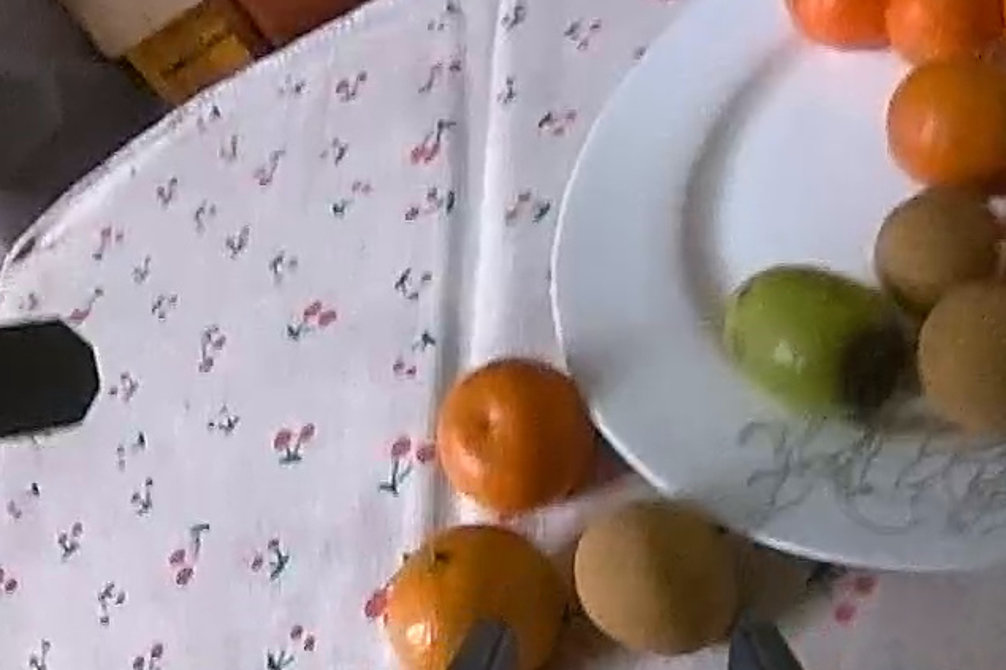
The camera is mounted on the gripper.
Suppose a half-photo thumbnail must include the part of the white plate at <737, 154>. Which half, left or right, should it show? right
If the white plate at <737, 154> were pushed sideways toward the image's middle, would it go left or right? left
